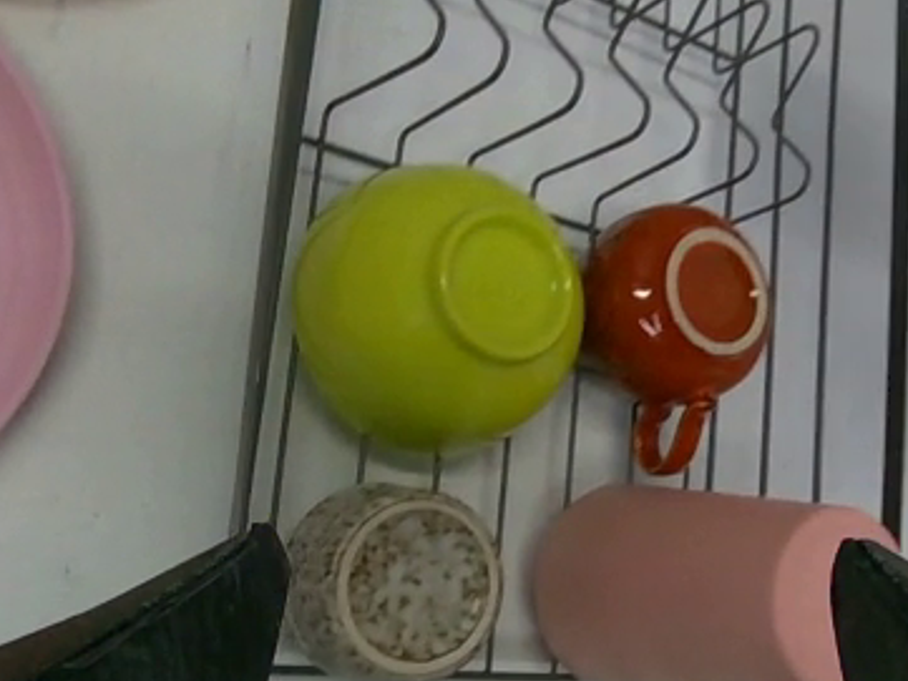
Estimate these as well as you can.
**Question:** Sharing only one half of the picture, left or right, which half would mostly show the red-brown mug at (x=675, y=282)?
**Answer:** right

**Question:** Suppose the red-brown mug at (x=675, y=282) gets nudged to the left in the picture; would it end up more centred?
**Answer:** yes

